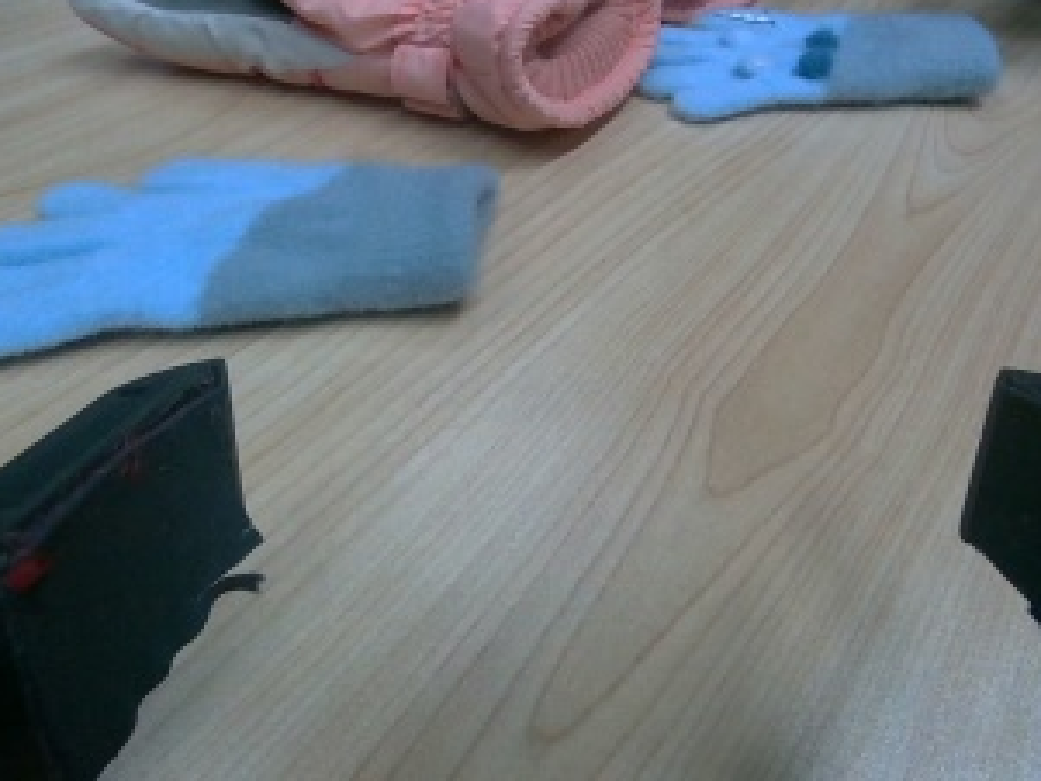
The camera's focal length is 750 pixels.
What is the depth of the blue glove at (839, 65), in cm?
26.2
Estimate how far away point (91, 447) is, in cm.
6.8
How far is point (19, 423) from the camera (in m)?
0.160
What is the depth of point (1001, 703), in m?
0.120
